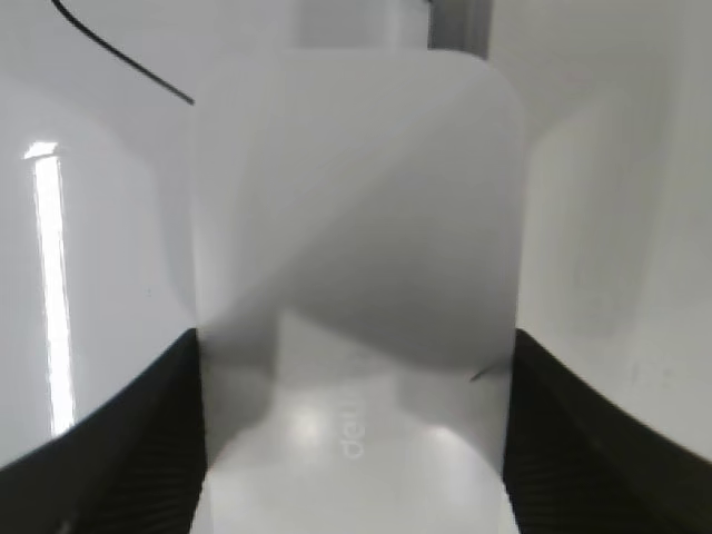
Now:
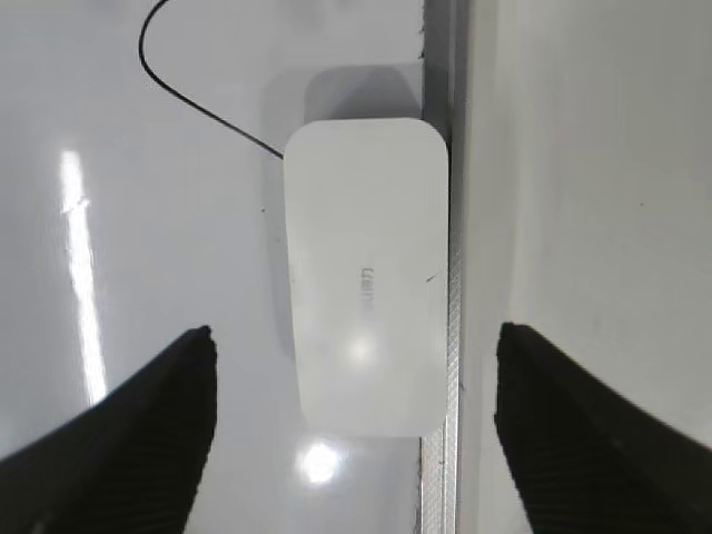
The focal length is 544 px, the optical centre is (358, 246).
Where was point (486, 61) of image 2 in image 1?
[510, 20]
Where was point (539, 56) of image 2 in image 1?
[579, 16]
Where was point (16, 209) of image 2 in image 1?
out of view
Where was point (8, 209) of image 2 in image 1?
out of view
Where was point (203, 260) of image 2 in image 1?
[128, 267]
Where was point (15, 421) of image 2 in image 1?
out of view
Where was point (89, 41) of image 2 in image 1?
out of view
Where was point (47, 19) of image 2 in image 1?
out of view
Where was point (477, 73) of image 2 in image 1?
[498, 36]
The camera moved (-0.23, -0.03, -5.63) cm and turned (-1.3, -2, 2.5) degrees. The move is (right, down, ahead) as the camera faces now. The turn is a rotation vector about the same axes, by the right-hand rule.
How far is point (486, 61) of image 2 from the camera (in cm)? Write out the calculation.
Match in image 1: (510, 20)
Lens distortion: small
With the camera's turn undone = (510, 20) rotated by (1.3, 2, -2.5) degrees = (522, -4)
Shift in y = -4 - 61 = -65 px
Pixels from centre = -4 - 246 = -250 px
Depth = (focal length × move down - pixels from centre × move ahead) / shift = (544 × (-0.03) - (-250) × (-5.63)) / (-65) = (-16.32 - 1407.5) / (-65) = -1423.82 / (-65) = 21.9 cm
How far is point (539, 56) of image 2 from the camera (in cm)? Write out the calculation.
Match in image 1: (579, 16)
Lens distortion: small
With the camera's turn undone = (579, 16) rotated by (1.3, 2, -2.5) degrees = (593, -12)
Shift in y = -12 - 56 = -68 px
Pixels from centre = -12 - 246 = -258 px
Depth = (focal length × move down - pixels from centre × move ahead) / shift = (544 × (-0.03) - (-258) × (-5.63)) / (-68) = (-16.32 - 1452.54) / (-68) = -1468.86 / (-68) = 21.6 cm
